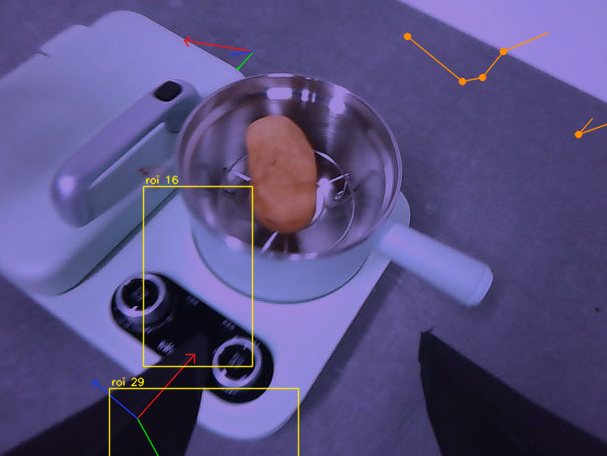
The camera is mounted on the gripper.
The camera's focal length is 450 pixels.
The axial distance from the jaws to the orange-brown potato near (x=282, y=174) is 7.8 in.
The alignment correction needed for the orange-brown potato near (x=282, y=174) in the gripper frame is 0.8 in left and 0.1 in up.
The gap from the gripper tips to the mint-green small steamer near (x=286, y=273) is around 6.9 in.
